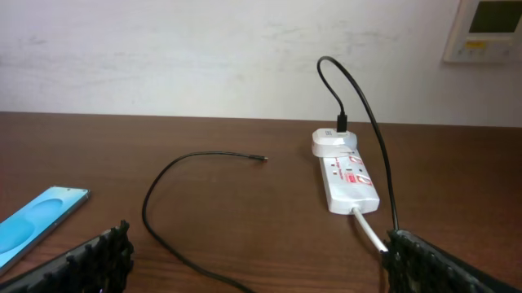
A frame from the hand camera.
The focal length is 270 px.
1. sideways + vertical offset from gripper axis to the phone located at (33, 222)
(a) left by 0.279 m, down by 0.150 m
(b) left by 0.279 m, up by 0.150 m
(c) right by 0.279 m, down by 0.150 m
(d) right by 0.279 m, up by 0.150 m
(a)
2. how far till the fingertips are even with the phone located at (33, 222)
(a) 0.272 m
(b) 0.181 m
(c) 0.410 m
(b)
